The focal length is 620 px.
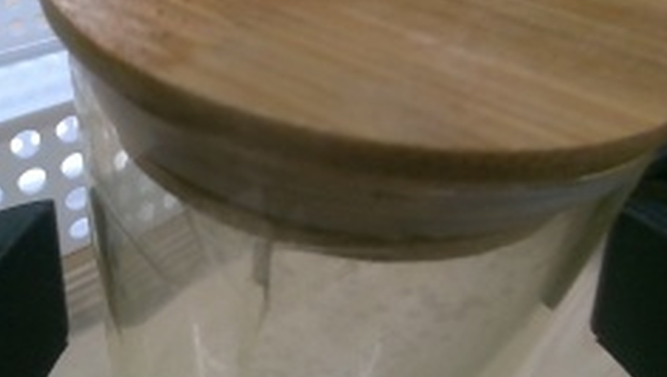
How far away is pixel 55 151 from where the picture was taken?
181mm

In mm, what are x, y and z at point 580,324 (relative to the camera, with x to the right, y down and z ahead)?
(89, 50, 234)

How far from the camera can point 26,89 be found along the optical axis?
0.964ft

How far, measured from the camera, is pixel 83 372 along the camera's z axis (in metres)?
0.19

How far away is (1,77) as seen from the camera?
0.977 feet

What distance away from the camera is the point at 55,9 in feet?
0.16

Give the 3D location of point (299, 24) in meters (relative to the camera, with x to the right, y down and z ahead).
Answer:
(-0.003, -0.014, 0.054)

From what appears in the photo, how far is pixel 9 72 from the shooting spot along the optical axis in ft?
0.99

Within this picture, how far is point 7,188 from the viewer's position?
17.6 centimetres

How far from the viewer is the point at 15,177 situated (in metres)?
0.18

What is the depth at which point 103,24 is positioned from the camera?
0.05 meters

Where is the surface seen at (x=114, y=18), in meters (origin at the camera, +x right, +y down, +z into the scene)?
(-0.018, -0.014, 0.050)
